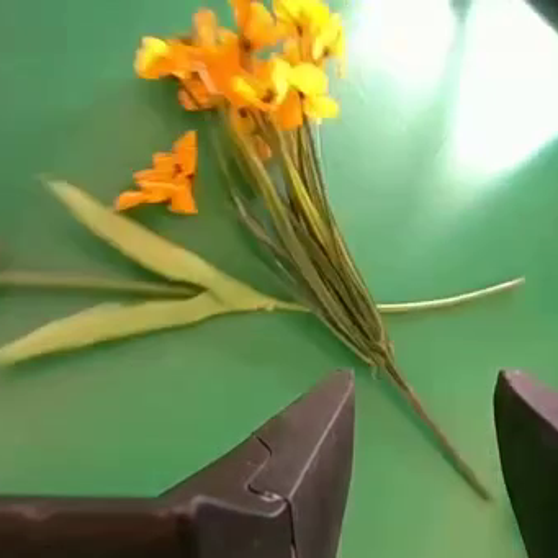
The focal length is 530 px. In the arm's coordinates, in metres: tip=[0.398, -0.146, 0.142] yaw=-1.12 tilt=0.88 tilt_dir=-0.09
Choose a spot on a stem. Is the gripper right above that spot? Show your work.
Stem: at (4, 279)
Where the gripper would land: (200, 453)
Offset right in the image ≈ -0.085 m
Offset up in the image ≈ 0.062 m
Image right, in the arm's axes = (cos(yaw), sin(yaw)) = (cos(-1.12), sin(-1.12)) = (0.436, -0.900)
Image up, in the arm's axes = (-sin(yaw), cos(yaw)) = (0.900, 0.436)
Move = offset right × image right + offset up × image up = -0.085 × (0.436, -0.900) + 0.062 × (0.900, 0.436) = (0.019, 0.104) m
Goal = tip + move = (0.398, -0.146) + (0.019, 0.104) = (0.417, -0.042) m
Length of the move = √(0.019² + 0.104²) = 0.106 m
Lined up (within 0.02 m)? 0.106 ≥ 0.02, so no
